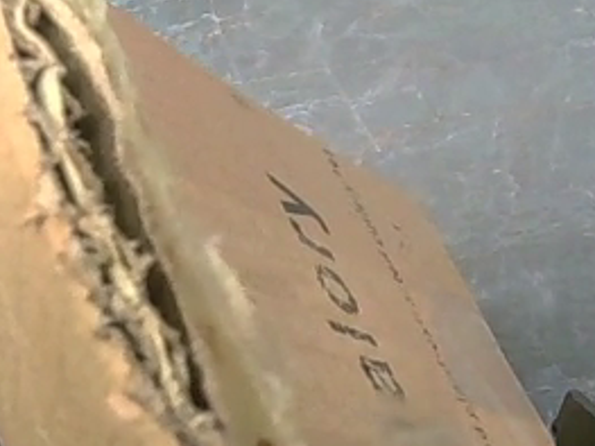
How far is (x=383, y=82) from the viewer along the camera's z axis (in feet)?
1.293

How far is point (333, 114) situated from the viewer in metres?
0.396

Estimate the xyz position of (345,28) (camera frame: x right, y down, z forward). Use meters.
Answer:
(0.022, -0.089, 0.417)

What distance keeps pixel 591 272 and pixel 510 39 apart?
0.376ft

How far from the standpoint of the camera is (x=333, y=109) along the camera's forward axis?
39.7cm

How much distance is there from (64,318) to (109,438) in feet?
0.047

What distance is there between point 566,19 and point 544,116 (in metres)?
0.048

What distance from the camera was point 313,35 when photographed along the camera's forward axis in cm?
42.2

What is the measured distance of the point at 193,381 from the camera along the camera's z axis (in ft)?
0.305

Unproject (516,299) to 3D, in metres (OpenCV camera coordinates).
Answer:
(0.081, 0.029, 0.325)

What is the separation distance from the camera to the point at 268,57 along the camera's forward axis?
16.78 inches

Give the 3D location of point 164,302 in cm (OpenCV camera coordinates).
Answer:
(-1.5, 0.9, 9.7)

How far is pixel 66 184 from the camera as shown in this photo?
0.327 feet

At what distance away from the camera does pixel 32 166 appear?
0.331 ft

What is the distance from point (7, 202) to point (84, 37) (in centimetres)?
2.2

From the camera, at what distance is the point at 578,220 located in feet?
1.086
